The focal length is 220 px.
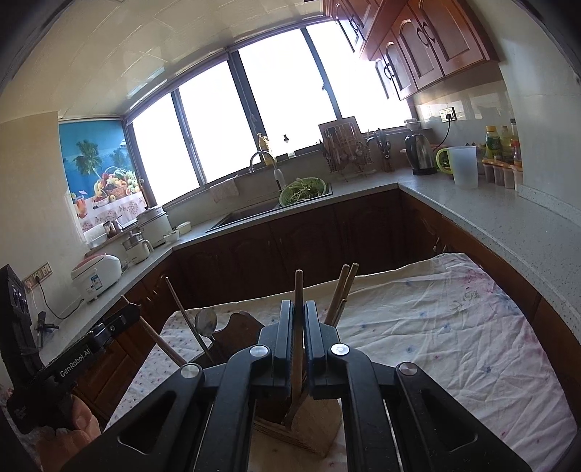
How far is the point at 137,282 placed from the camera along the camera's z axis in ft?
3.283

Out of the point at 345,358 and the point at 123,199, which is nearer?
the point at 345,358

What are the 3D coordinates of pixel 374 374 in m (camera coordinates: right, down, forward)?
(0.025, 0.040, 0.060)

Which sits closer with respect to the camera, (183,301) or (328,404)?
(328,404)

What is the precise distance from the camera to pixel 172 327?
1.748ft

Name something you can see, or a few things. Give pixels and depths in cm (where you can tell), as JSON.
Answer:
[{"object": "metal spoon", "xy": [206, 320], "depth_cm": 23.8}, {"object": "rice cooker", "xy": [96, 271]}]

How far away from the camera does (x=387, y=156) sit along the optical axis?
50.74 inches

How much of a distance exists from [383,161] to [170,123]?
76.43 inches

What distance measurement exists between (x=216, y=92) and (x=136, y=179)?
118.7 centimetres

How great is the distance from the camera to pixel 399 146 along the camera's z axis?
130.1 cm

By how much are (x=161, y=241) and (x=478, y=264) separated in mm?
1859

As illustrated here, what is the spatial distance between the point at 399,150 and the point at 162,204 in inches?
87.58

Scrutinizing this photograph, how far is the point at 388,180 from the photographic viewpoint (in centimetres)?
109.7

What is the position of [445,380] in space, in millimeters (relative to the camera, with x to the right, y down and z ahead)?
(199, 174, 208)

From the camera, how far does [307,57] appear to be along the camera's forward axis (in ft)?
4.423

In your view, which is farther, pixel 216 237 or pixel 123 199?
pixel 123 199

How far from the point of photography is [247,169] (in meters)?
1.754

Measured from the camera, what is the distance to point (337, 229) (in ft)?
3.814
